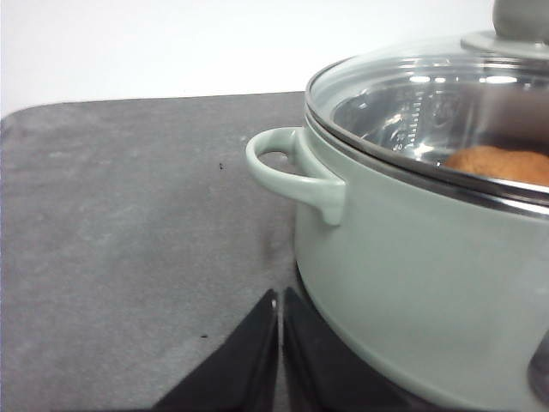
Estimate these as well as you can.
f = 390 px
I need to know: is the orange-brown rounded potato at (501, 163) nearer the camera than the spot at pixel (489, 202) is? no
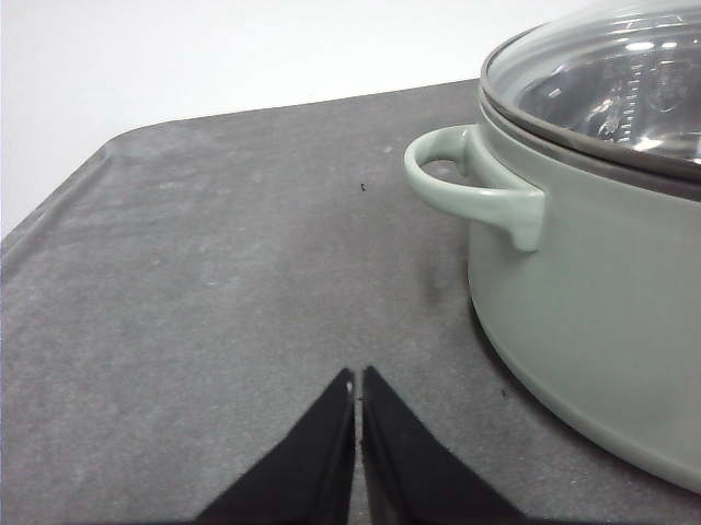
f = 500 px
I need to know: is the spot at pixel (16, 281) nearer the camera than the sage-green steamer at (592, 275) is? no
